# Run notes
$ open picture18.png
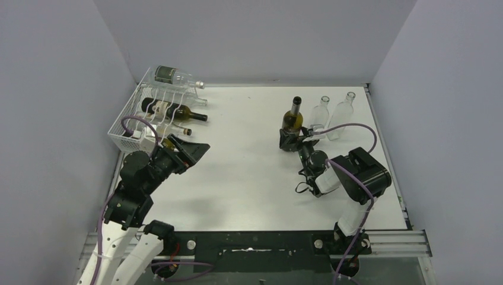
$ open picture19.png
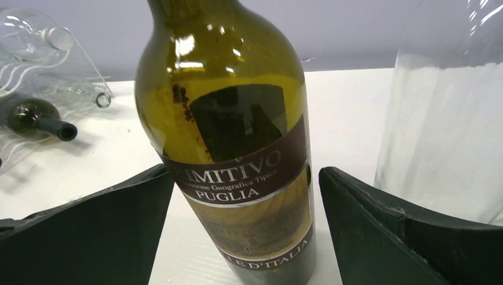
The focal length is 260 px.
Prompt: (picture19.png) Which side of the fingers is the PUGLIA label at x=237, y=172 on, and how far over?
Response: 2 millimetres left

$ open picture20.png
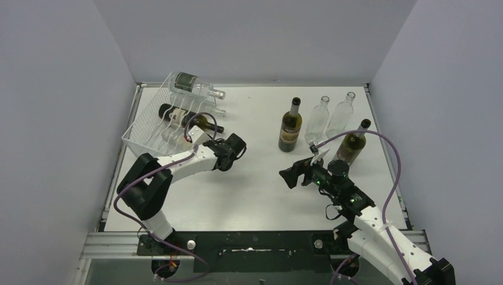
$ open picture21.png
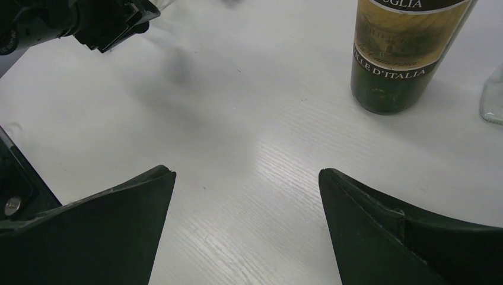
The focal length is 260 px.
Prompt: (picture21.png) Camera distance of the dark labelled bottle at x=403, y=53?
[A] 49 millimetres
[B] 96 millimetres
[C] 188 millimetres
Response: [C]

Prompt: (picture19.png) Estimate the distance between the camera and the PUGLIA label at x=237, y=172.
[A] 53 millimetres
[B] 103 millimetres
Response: [B]

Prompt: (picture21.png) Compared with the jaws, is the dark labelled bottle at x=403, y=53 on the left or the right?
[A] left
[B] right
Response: [B]

